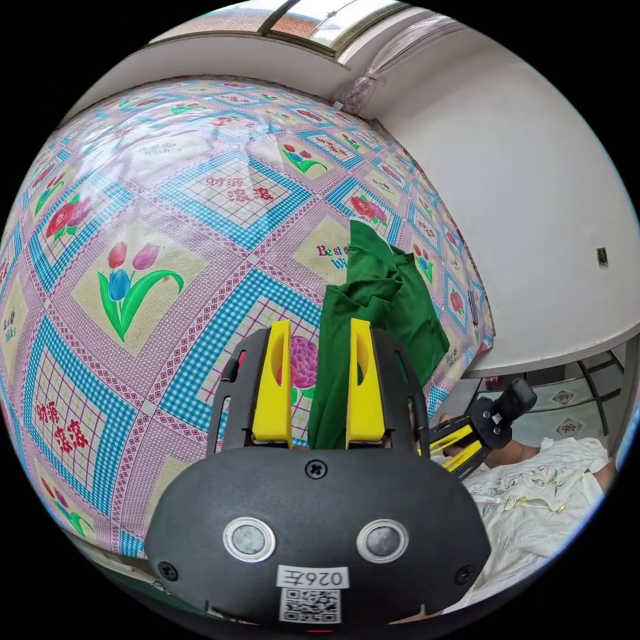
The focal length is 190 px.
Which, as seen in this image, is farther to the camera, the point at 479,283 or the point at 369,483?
the point at 479,283

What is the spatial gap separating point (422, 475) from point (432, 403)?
54.6 cm

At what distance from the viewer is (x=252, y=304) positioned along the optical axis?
0.901ft

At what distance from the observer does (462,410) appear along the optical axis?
2208 millimetres

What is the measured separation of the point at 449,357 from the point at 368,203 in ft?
1.99

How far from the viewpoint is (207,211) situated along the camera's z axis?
0.27m

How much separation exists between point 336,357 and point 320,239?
245mm

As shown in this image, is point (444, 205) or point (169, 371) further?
point (444, 205)

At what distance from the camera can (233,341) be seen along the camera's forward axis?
24.7cm

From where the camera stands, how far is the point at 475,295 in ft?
3.06

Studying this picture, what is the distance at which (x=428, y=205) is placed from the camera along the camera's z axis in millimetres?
919

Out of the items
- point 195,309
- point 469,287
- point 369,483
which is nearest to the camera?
point 369,483

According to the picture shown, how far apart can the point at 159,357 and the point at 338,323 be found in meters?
0.29

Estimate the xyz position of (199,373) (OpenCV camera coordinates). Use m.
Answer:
(-0.166, 0.065, 0.213)

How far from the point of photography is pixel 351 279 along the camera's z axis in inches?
15.03

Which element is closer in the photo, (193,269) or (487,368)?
(193,269)

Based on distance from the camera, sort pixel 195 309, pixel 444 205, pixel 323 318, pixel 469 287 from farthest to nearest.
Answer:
pixel 444 205, pixel 469 287, pixel 323 318, pixel 195 309

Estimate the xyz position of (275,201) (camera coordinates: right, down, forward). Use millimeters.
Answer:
(-106, -266, 349)

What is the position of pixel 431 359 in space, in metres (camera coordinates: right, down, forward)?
(0.307, 0.100, 0.481)

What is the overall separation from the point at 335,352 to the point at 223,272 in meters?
0.23

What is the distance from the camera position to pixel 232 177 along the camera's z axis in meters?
0.31

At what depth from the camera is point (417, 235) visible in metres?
0.66

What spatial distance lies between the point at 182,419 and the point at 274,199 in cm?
43.9
